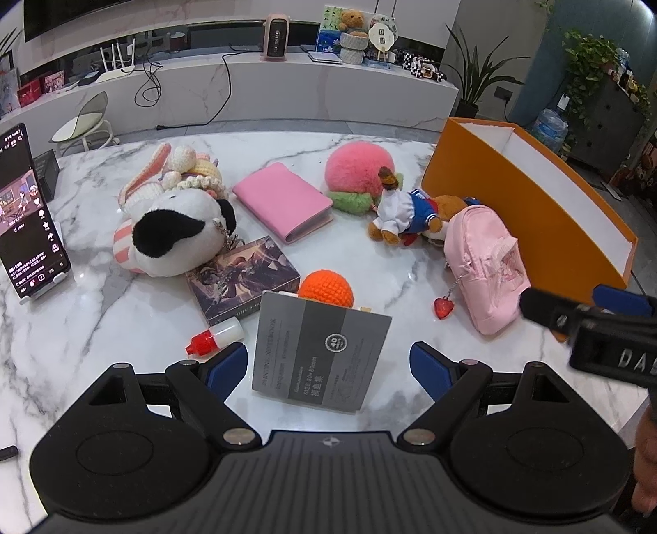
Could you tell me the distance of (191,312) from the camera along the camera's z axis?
0.249m

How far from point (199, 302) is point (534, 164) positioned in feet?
1.780

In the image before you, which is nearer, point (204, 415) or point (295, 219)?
point (204, 415)

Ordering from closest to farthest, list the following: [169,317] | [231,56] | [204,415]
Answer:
[204,415]
[169,317]
[231,56]

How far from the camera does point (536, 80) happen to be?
156.9cm

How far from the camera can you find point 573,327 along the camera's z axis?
0.103 meters

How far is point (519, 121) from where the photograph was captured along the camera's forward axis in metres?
1.892

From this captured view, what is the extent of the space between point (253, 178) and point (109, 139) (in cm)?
120.4

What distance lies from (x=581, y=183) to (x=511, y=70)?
194.5 cm

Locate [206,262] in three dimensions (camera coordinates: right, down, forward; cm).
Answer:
(-10.8, -1.1, 25.4)

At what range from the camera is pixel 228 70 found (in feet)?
3.586

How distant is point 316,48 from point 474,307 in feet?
5.340

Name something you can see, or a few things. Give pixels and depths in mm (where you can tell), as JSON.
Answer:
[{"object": "sailor bear", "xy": [407, 218], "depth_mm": 305}, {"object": "stand", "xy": [60, 278]}, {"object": "small black box", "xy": [47, 171]}, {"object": "pink peach plush", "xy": [359, 173], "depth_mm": 325}, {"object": "orange crochet ball", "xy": [325, 288], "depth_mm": 220}, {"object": "grey notebook", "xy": [320, 349], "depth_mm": 193}]

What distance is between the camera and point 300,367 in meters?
0.197

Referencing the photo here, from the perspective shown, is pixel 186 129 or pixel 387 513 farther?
pixel 186 129

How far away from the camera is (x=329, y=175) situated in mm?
343

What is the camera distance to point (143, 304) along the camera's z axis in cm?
24.3

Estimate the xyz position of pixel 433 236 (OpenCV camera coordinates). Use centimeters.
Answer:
(11.1, -4.1, 31.6)
